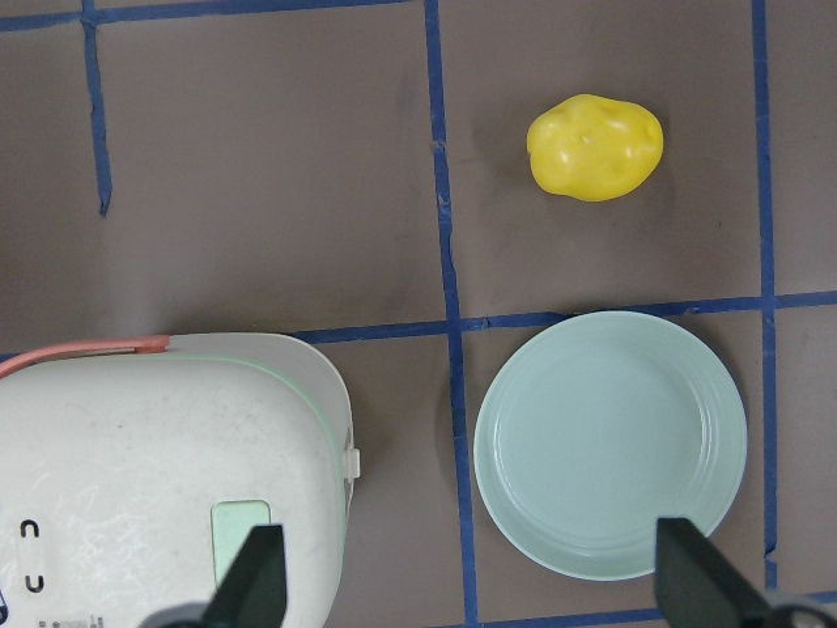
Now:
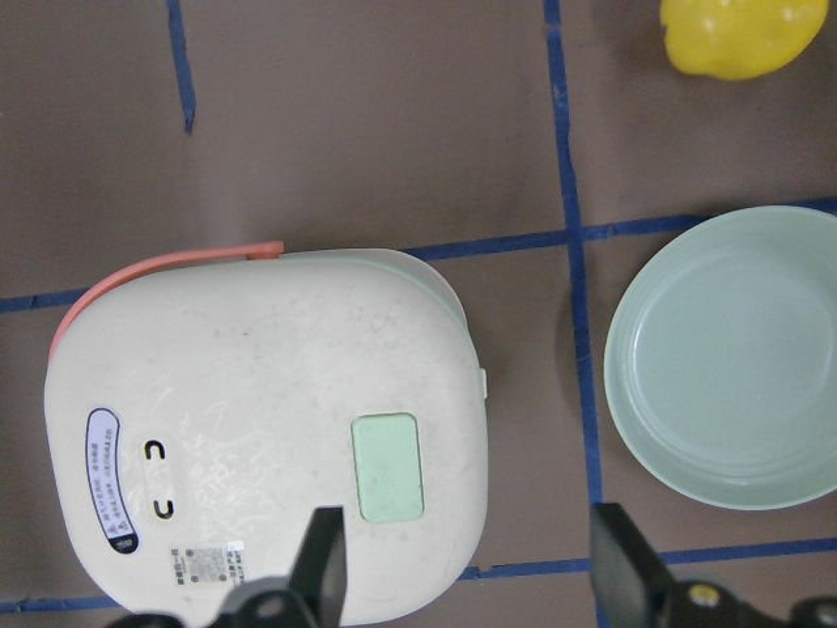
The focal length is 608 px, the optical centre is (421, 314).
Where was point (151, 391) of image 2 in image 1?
[28, 475]
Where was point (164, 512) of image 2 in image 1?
[34, 586]
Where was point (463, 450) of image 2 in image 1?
[312, 534]
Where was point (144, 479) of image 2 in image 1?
[18, 555]
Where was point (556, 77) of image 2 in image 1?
[440, 188]
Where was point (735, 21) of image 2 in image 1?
[584, 157]
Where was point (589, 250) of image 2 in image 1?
[466, 339]
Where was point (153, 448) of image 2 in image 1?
[28, 527]
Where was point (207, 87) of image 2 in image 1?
[123, 174]
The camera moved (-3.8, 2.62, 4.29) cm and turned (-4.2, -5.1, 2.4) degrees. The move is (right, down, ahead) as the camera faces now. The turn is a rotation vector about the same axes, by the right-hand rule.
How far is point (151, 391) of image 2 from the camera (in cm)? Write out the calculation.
Match in image 1: (28, 475)
Lens distortion: small
Without the rotation = (28, 475) rotated by (4.2, 5.1, -2.4) degrees = (112, 435)
Shift in y = 435 − 391 = 44 px
Pixels from centre = 435 − 314 = 121 px
Depth = (focal length × move down − pixels from centre × move ahead) ÷ shift = (608 × 2.62 − 121 × 4.29) ÷ 44 = (1592.96 − 519.09) ÷ 44 = 1073.87 ÷ 44 = 24.4 cm
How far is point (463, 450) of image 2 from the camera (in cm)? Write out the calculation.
Match in image 1: (312, 534)
Lens distortion: small
Without the rotation = (312, 534) rotated by (4.2, 5.1, -2.4) degrees = (377, 486)
Shift in x = 377 − 463 = -86 px
Pixels from centre = 377 − 421 = -44 px
Depth = (focal length × move right − pixels from centre × move ahead) ÷ shift = (608 × (-3.8) − (-44) × 4.29) ÷ (-86) = (-2310.4 − (-188.76)) ÷ (-86) = -2121.64 ÷ (-86) = 24.7 cm
